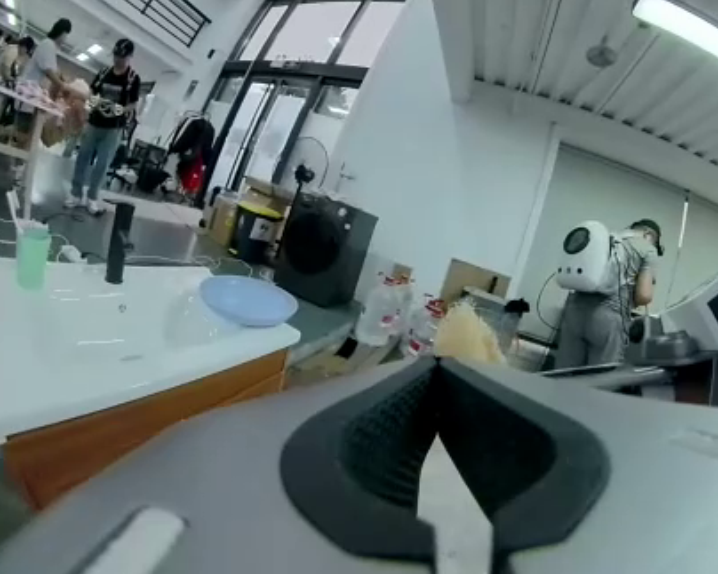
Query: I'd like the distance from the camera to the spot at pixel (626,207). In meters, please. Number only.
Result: 1.725
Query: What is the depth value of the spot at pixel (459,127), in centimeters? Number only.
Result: 226.4
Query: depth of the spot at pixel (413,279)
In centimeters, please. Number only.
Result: 258.7
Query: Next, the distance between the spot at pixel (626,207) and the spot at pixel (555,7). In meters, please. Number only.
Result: 2.024
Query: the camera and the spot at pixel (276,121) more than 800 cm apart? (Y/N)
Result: N
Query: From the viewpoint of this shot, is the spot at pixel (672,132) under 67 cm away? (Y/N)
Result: N
